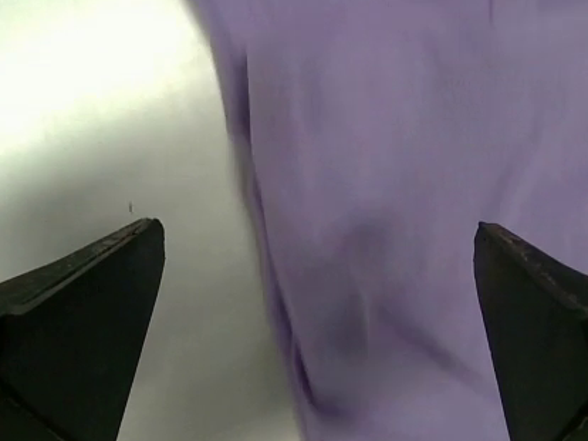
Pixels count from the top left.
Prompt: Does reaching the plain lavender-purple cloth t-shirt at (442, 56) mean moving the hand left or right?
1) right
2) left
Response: 1)

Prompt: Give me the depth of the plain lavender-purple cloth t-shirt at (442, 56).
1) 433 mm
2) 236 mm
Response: 2)

